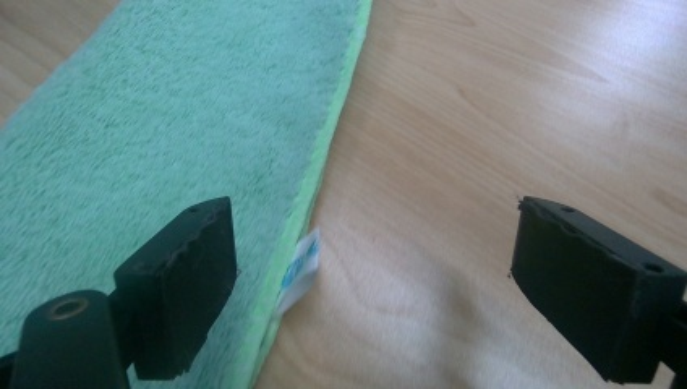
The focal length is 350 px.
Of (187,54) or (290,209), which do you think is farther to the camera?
(187,54)

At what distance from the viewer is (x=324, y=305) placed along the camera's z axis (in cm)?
12.0

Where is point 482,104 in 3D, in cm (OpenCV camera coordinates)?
(6.6, -4.2, 16.6)

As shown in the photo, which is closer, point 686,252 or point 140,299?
point 140,299

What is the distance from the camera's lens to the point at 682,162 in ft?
0.496

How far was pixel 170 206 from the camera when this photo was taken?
0.413ft

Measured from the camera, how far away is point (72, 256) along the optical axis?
0.123 m

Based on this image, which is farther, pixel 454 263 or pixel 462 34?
pixel 462 34

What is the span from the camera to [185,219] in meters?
0.080

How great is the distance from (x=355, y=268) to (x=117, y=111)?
127mm

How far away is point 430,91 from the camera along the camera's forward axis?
0.170 m

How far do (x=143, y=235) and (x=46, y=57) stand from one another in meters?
0.133

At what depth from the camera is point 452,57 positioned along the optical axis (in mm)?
182

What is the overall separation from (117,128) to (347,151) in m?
0.100

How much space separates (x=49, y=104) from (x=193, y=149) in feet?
0.248

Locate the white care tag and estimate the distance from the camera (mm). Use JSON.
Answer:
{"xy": [298, 271], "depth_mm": 122}

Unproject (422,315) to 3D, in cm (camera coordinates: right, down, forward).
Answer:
(2.7, 4.1, 11.9)

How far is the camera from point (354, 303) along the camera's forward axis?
0.396 ft
